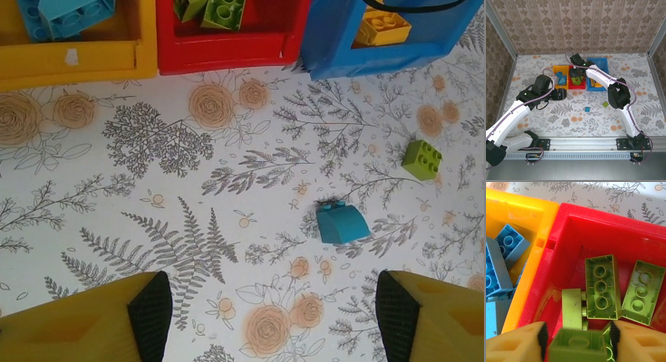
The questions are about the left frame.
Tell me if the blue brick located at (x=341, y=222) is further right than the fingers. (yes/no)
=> Yes
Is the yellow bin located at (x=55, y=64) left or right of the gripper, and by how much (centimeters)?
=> 14.0cm to the left
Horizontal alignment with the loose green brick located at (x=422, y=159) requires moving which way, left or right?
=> Right
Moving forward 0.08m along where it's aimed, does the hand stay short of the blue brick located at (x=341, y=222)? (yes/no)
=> Yes
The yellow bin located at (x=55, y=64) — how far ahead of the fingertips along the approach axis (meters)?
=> 0.162m
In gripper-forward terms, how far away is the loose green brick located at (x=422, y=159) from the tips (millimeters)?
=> 263mm
